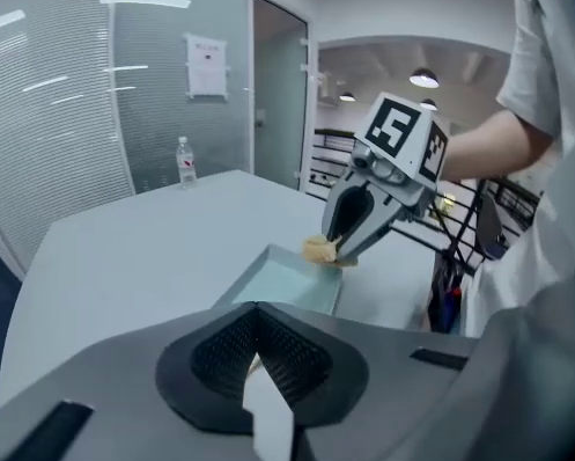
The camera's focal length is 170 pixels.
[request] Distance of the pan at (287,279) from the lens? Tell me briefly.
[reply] About 33.2 centimetres.
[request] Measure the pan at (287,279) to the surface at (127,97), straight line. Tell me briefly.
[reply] Just about 129.2 centimetres.
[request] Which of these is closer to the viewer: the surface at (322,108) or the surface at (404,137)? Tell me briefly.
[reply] The surface at (404,137) is in front.
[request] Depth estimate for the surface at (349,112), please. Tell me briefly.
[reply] 262.6 centimetres or so.
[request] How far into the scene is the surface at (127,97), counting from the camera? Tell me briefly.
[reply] Roughly 58.5 centimetres from the viewpoint.
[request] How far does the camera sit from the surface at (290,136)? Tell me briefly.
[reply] It's about 205.9 centimetres away.
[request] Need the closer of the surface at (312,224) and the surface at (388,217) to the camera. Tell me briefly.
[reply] Pretty sure it's the surface at (388,217).
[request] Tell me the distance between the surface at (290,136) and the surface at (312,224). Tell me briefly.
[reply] It's about 195.1 centimetres.
